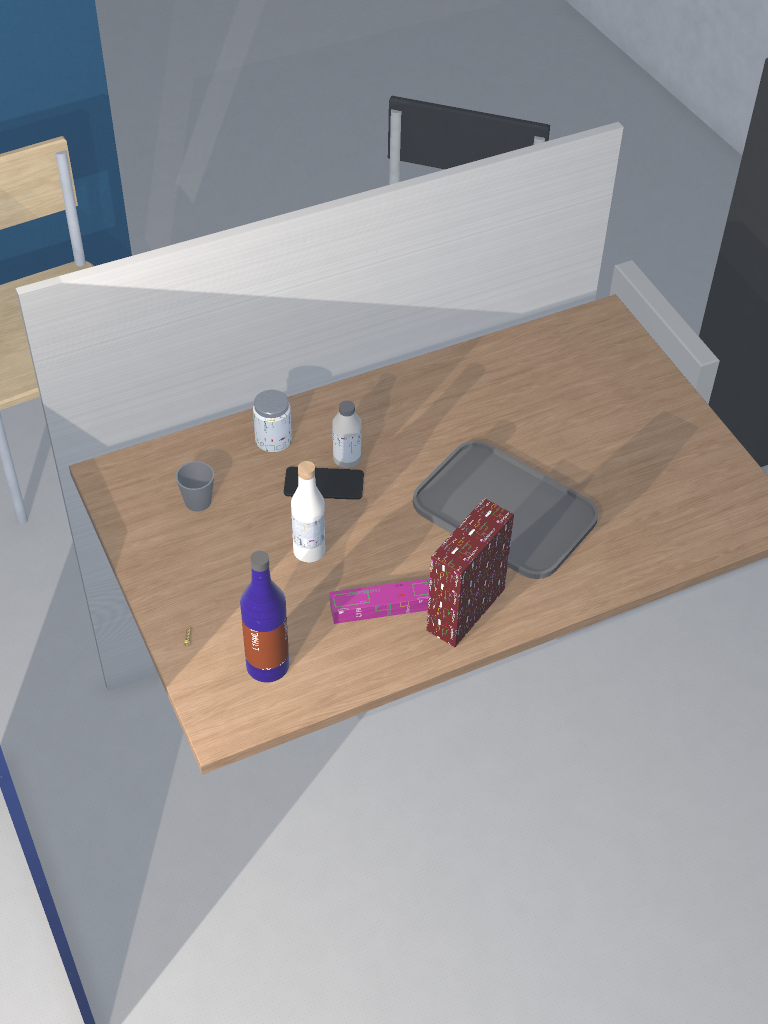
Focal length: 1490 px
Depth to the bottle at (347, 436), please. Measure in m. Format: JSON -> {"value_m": 2.86}
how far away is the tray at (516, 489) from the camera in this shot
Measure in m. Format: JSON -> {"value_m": 2.90}
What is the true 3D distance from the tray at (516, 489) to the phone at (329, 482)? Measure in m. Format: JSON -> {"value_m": 0.36}
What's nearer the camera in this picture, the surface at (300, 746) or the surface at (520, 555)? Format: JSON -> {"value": "surface at (520, 555)"}
